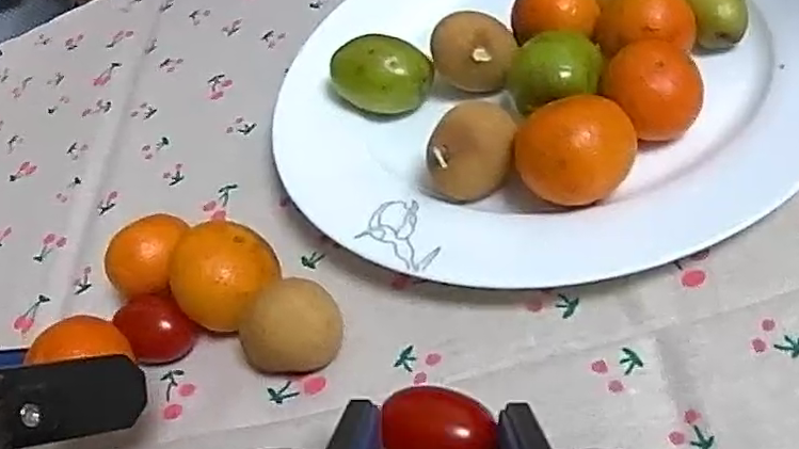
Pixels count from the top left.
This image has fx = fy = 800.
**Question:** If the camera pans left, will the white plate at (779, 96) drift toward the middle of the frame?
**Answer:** No

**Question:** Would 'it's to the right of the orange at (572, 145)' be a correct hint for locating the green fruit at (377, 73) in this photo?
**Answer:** No

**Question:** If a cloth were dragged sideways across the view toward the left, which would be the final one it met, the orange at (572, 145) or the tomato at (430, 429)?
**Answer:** The tomato

